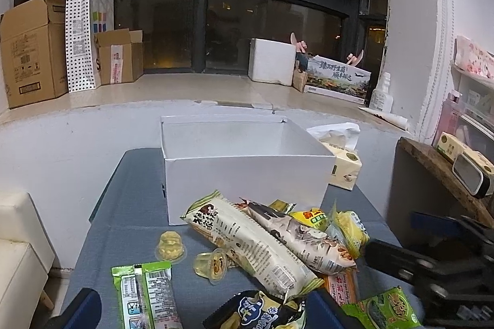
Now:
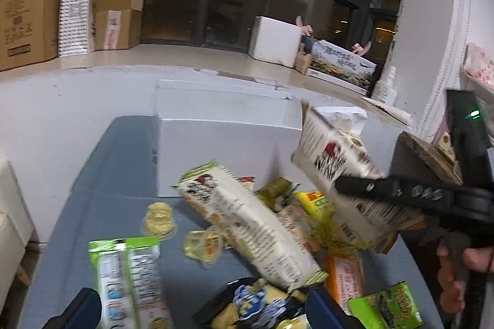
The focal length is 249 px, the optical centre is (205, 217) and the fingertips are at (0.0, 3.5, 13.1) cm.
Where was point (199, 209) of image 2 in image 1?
[205, 235]
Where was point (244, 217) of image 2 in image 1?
[242, 237]
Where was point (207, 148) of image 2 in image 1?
[208, 180]
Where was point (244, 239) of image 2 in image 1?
[246, 256]
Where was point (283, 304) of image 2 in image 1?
[276, 312]
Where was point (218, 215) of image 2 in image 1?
[221, 239]
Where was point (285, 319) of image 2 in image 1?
[280, 325]
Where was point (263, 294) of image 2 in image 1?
[260, 304]
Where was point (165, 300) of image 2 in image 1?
[177, 313]
